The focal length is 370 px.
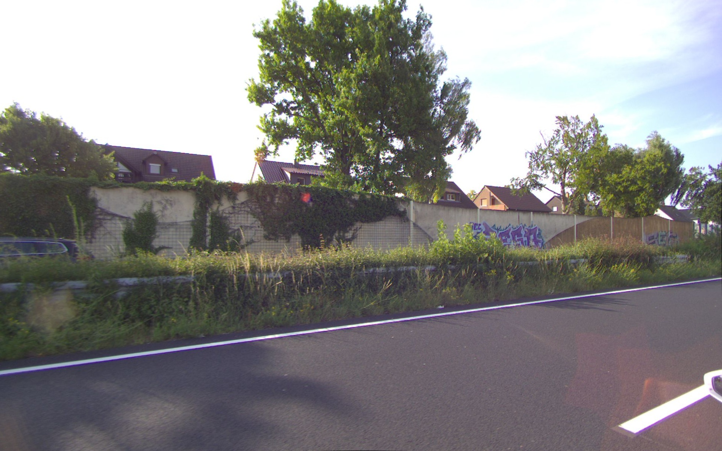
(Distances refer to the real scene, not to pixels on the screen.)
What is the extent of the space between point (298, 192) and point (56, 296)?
14918 mm

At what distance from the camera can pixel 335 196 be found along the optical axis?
2080 centimetres

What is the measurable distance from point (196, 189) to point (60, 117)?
28.3 feet

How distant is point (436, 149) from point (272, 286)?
2147 centimetres

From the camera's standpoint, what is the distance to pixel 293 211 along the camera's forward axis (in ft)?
64.0

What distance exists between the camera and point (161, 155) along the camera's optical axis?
36.1m

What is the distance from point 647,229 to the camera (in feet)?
131

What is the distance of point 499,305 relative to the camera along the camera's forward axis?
24.2 ft

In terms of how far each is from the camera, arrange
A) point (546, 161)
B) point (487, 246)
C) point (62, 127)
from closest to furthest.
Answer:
1. point (487, 246)
2. point (62, 127)
3. point (546, 161)

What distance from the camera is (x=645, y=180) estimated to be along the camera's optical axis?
43260 mm

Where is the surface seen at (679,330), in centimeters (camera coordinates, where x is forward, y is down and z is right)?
(568, 150, 484)

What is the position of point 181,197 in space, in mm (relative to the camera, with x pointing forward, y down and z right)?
(16972, -1370, -8337)

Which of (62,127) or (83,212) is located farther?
(62,127)

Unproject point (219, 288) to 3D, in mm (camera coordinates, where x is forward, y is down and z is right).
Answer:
(6088, 948, -2382)

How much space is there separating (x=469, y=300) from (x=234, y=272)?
4.79 meters

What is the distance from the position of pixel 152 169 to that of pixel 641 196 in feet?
181

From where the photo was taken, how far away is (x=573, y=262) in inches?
445

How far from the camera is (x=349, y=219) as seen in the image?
834 inches

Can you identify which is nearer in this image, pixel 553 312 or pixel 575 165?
pixel 553 312

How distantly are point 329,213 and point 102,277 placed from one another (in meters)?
15.3

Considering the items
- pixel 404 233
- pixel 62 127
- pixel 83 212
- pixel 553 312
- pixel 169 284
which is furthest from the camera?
pixel 404 233

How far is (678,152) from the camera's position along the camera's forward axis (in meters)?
49.5

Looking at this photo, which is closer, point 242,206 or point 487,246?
point 487,246
